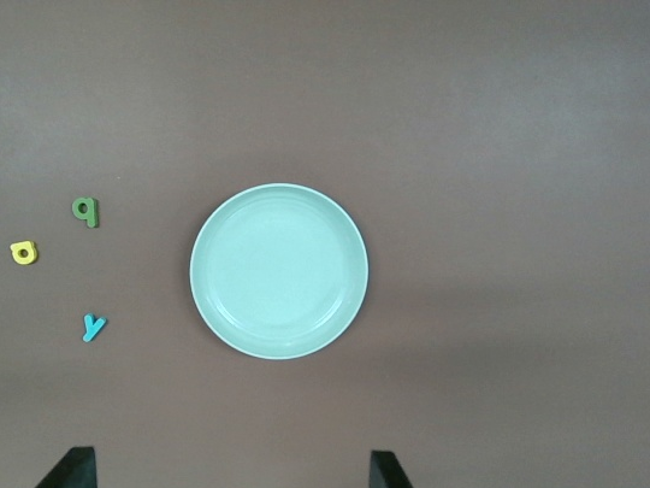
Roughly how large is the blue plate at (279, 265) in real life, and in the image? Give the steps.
Actual size ≈ 19.8 cm
Edge pixels: (190, 271), (367, 271)
Size in pixels = 367 - 190 = 177 px
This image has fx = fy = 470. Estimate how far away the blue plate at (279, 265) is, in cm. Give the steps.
Depth = focal length * actual size / size in pixels = 470 * 19.8 / 177 = 52.6 cm
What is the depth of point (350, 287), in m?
0.536
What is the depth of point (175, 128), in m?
0.509
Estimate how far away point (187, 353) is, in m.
0.564
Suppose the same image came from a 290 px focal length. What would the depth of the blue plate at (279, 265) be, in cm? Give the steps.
Depth = focal length * actual size / size in pixels = 290 * 19.8 / 177 = 32.4 cm
